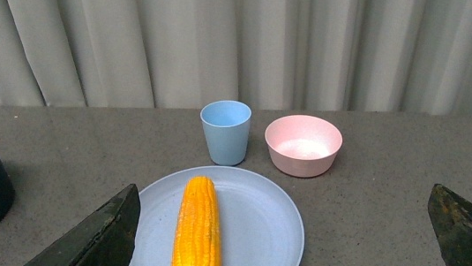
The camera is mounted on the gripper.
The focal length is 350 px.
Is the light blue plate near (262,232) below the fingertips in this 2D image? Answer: Yes.
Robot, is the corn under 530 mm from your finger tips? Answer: Yes.
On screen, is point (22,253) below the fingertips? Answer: Yes.
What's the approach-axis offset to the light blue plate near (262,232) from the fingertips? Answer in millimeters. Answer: 226 mm in the pointing direction.
